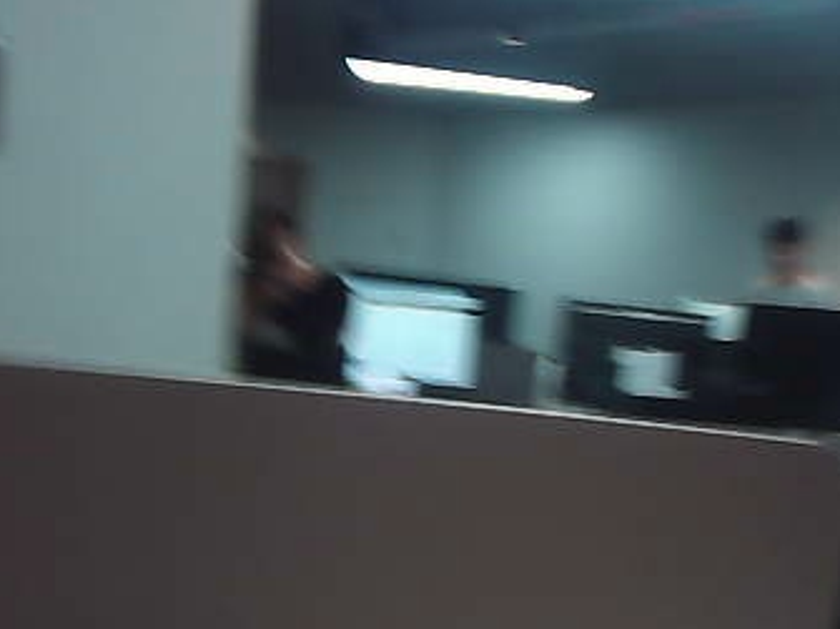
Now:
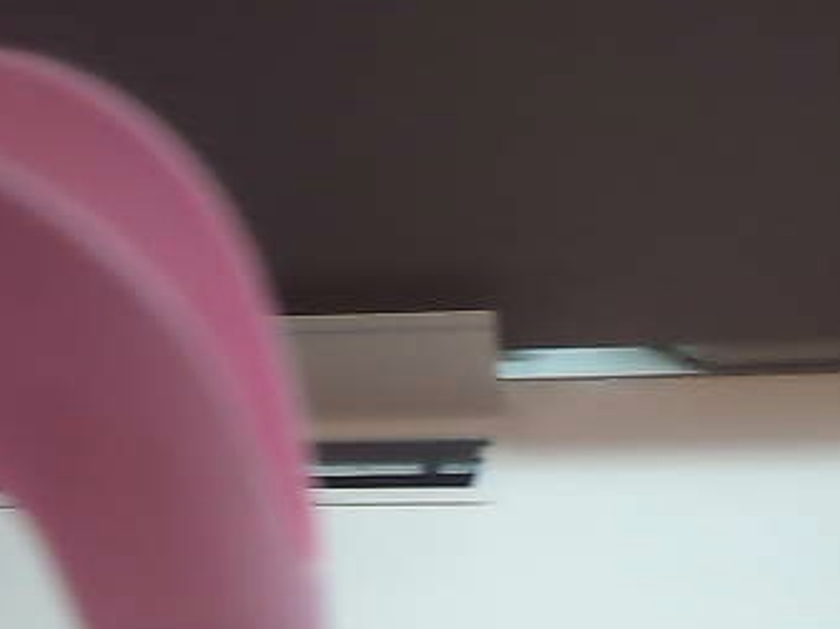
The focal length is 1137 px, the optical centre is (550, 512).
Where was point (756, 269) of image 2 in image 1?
out of view
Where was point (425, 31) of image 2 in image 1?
[206, 607]
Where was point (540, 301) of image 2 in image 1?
out of view
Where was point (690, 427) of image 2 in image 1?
out of view
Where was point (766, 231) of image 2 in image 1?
out of view
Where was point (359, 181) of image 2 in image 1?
out of view
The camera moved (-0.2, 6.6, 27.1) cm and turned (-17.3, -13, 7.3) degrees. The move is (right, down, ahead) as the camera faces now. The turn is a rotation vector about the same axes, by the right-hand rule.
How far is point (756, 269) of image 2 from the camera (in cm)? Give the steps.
Match in image 1: out of view, so can't triangulate
Depth by eye ≈ 57.2 cm
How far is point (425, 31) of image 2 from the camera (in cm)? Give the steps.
Match in image 1: (206, 607)
Lens distortion: small
Without the rotation = (206, 607) rotated by (17.3, 13, -7.3) degrees = (464, 288)
Shift in y = 288 − 31 = 257 px
Pixels from centre = 288 − 512 = -224 px
Depth = (focal length × move down − pixels from centre × move ahead) / shift = (1137 × 6.6 − (-224) × 27.1) / 257 = (7504.2 − (-6070.4)) / 257 = 13574.6 / 257 = 52.8 cm
